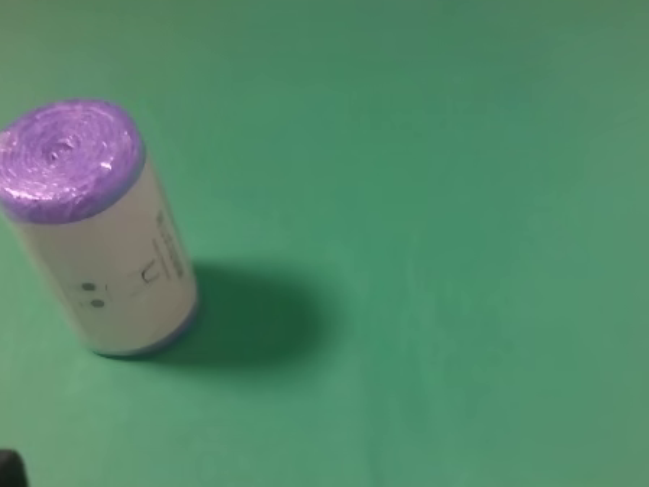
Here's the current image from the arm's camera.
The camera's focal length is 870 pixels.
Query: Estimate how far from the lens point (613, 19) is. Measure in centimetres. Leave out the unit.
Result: 58.3
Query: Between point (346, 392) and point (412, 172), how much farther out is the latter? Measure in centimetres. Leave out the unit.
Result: 9.5
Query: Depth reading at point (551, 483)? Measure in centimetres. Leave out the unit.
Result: 37.1
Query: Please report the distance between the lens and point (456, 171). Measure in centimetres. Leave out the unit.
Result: 50.1
